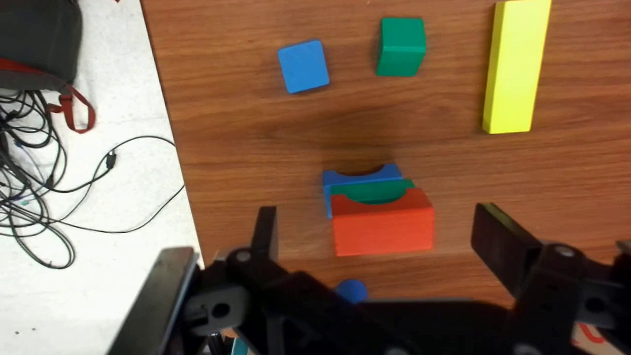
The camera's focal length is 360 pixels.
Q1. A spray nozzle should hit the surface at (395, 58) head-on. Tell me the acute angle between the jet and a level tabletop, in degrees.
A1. 45

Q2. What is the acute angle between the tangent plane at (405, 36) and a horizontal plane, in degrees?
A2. 46

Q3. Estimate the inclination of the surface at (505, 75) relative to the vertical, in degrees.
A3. 87

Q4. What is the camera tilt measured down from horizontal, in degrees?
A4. 66

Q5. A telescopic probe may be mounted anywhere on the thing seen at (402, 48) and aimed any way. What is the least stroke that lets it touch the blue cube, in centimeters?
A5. 4

